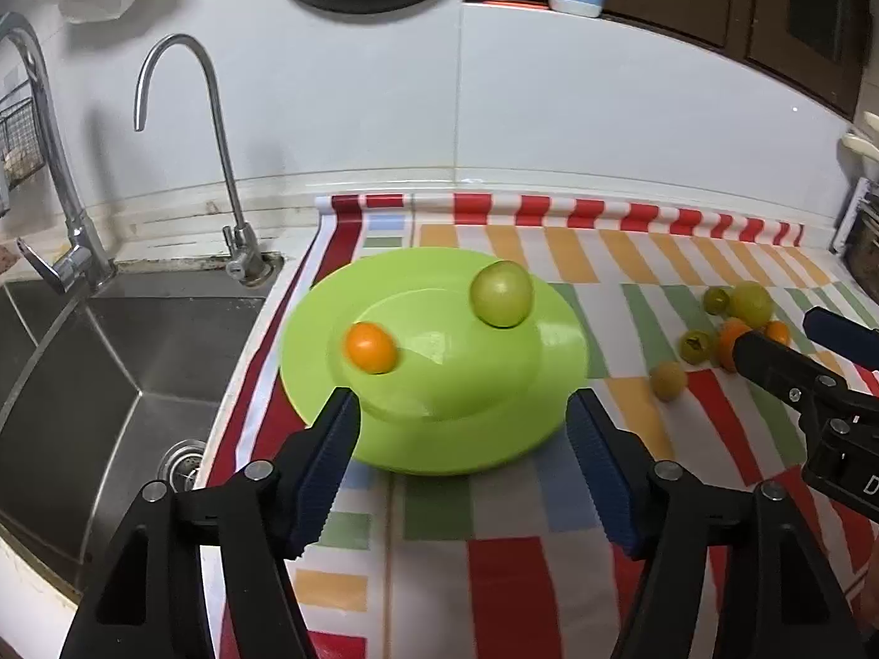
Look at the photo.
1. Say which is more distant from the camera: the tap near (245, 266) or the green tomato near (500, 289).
The tap.
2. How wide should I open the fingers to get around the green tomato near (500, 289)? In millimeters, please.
48 mm.
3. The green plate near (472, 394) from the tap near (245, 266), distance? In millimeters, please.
257 mm.
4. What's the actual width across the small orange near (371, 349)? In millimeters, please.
38 mm.
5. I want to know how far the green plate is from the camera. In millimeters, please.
250 mm.
